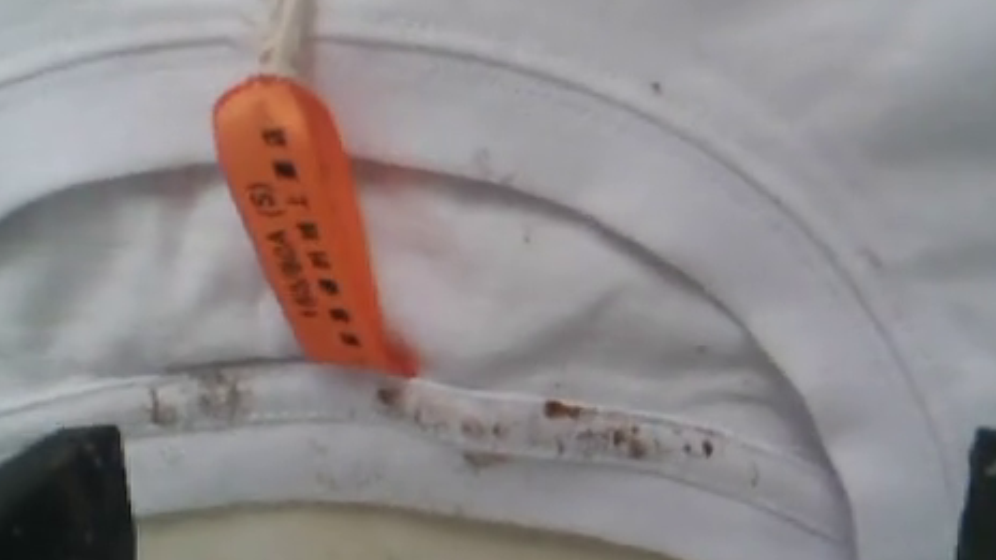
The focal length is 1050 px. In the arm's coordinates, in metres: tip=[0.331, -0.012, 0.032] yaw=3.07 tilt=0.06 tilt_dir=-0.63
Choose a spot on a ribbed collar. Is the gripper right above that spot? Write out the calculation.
Ribbed collar: at (569, 466)
Spot straight below the gripper: (565, 339)
Error right in the picture: about 0.001 m
Error up in the picture: about -0.022 m
Picture right, in the arm's axes = (cos(yaw), sin(yaw)) = (cos(3.07), sin(3.07)) = (-0.997, 0.072)
Picture up, in the arm's axes = (-sin(yaw), cos(yaw)) = (-0.072, -0.997)
Move = error right * picture right + error up * picture up = 0.001 * (-0.997, 0.072) + (-0.022) * (-0.072, -0.997) = (0.001, 0.022) m
New position = tip + move = (0.331, -0.012) + (0.001, 0.022) = (0.332, 0.010) m
Distance to move = sqrt(0.001^2 + 0.022^2) = 0.022 m
Lined up (within 0.02 m)? 0.022 >= 0.02, so no
